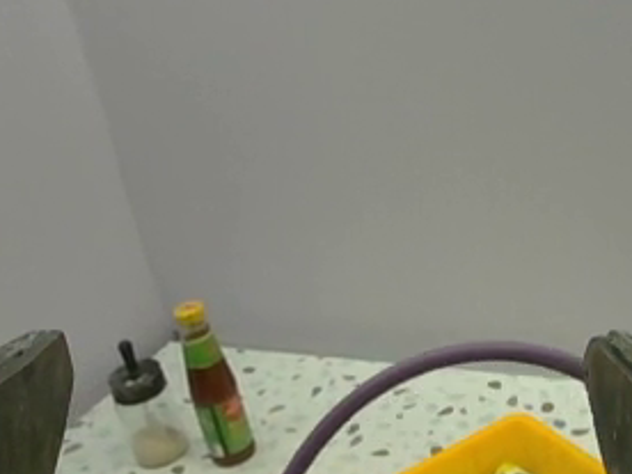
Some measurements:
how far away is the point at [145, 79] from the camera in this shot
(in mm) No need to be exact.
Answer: 1174 mm.
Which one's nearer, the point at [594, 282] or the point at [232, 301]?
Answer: The point at [594, 282].
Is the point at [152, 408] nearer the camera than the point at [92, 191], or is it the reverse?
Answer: The point at [152, 408].
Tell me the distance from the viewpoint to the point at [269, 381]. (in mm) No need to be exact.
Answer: 1149 mm.
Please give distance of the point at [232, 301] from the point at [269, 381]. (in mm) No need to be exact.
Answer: 162 mm.
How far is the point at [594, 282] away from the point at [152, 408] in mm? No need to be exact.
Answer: 506 mm.
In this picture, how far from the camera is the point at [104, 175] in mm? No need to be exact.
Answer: 1250 mm.
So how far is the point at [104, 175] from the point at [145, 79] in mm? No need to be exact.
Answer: 159 mm.
